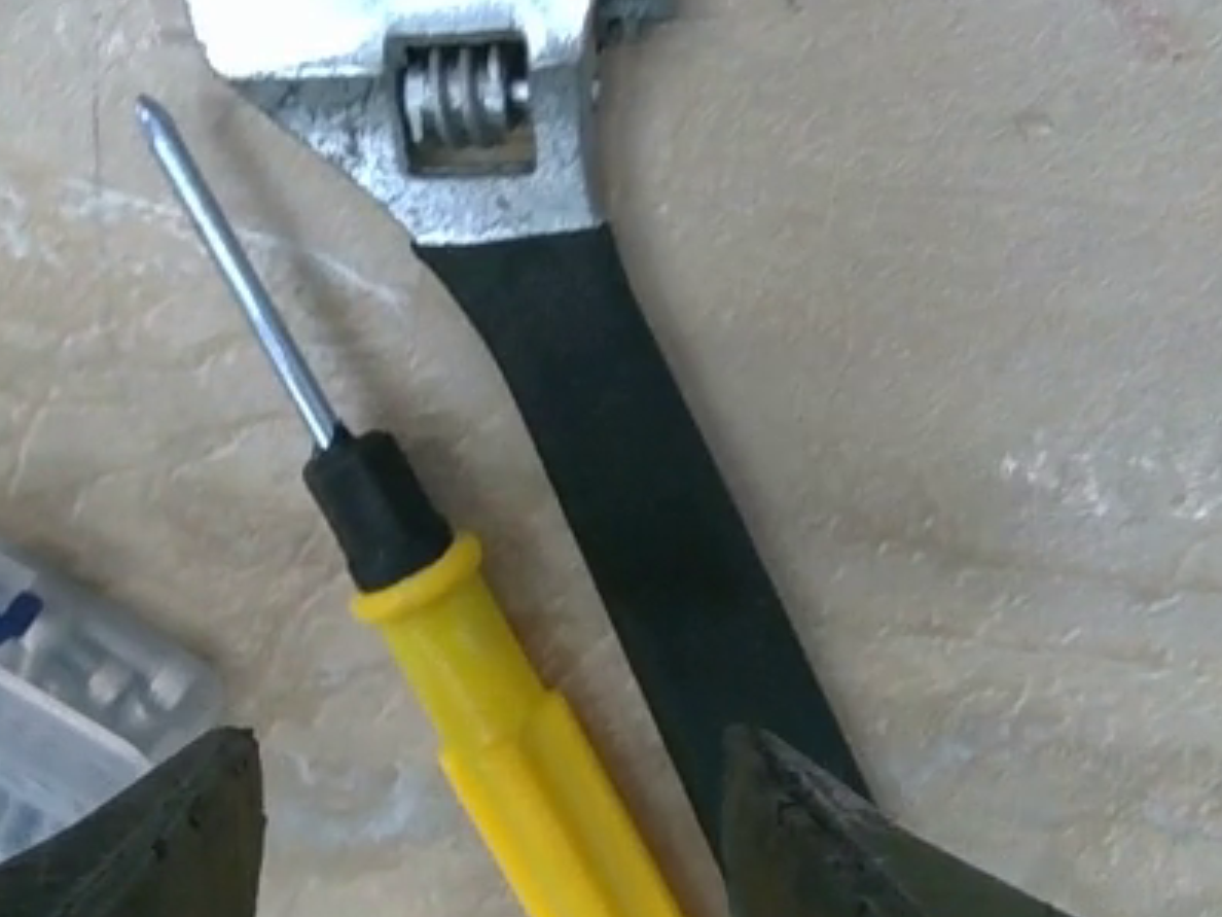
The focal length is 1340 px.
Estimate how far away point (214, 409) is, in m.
0.185
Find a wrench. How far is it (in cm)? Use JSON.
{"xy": [411, 57], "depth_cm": 15.3}
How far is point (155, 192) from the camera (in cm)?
17.5
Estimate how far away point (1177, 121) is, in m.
0.147
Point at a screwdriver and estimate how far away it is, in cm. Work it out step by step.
Location: (513, 745)
Opposite edges: (353, 607), (474, 538)
Size in the image = sqrt((474 - 353)^2 + (607 - 538)^2) = 139 px
Actual size: about 1.8 cm
Distance = focal length * actual size / size in the image = 1340 * 1.8 / 139 = 17.4 cm
